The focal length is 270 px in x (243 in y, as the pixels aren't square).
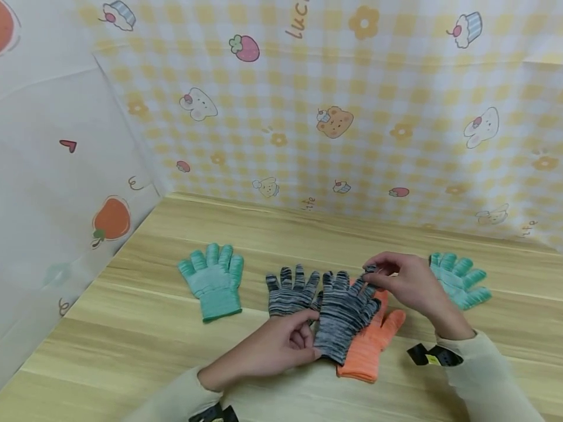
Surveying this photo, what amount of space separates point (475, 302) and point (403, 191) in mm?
278

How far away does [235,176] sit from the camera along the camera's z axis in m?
0.664

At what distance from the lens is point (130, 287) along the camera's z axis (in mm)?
553

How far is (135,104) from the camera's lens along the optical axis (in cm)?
55.2

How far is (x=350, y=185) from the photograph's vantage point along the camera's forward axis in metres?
0.605

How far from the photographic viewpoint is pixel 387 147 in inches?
19.14

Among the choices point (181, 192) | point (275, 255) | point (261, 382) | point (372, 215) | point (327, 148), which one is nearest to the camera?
point (261, 382)

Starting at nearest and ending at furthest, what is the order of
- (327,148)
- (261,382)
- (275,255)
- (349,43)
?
(349,43)
(261,382)
(327,148)
(275,255)

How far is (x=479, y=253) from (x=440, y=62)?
0.485 m

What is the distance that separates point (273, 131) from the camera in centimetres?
54.5

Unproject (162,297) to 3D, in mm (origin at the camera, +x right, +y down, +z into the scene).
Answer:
(-226, 184, 536)

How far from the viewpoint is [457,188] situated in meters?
0.522

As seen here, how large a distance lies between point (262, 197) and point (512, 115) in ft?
1.728

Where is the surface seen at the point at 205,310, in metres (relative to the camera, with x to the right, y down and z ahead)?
(-0.139, 0.204, 0.513)

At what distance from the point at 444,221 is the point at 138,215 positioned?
72.6cm

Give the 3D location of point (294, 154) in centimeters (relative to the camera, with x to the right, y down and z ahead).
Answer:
(2.7, -13.2, 57.9)

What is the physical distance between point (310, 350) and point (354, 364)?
0.318 ft

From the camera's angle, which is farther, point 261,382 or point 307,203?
point 307,203

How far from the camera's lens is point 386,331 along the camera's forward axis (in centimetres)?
47.7

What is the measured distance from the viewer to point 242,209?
70.8cm

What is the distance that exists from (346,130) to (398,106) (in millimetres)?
101

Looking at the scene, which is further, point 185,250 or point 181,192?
point 181,192

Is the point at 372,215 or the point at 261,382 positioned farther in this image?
the point at 372,215
